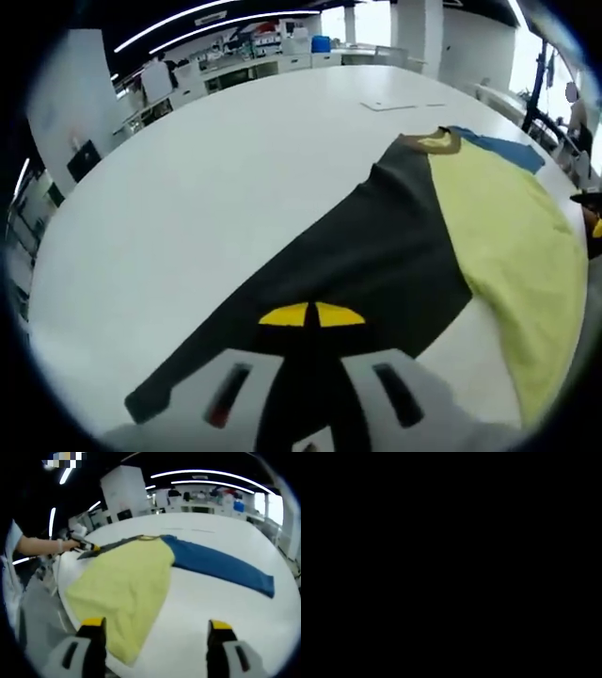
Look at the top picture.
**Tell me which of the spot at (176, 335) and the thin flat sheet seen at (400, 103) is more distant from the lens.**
Farther: the thin flat sheet seen at (400, 103)

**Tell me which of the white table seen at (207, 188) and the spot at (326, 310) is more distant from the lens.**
Farther: the white table seen at (207, 188)

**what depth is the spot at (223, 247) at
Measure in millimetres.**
163 millimetres.

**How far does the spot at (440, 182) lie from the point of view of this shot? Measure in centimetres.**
Looks like 18.4 centimetres.

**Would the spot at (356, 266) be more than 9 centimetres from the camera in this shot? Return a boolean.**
true

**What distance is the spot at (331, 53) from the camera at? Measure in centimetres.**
I'd say 172.7 centimetres.

